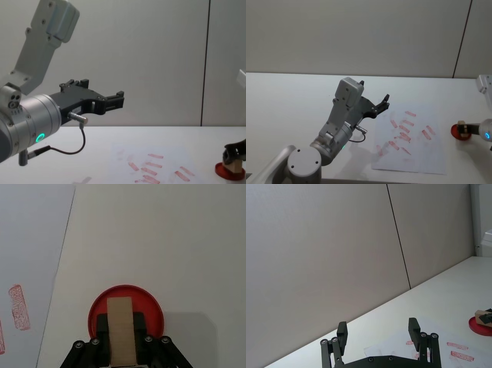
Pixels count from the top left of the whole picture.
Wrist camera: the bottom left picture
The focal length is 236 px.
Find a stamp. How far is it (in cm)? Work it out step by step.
Location: (121, 330)
Edge pixels: (108, 332), (134, 331)
Size in pixels = √((134 - 108)² + (332 - 331)²) = 26 px
Actual size ≈ 1.7 cm
Depth = focal length × actual size / size in pixels = 236 × 1.7 / 26 = 15.4 cm
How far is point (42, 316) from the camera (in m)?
0.209
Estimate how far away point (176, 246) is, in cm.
22.9
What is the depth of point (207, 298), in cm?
21.1
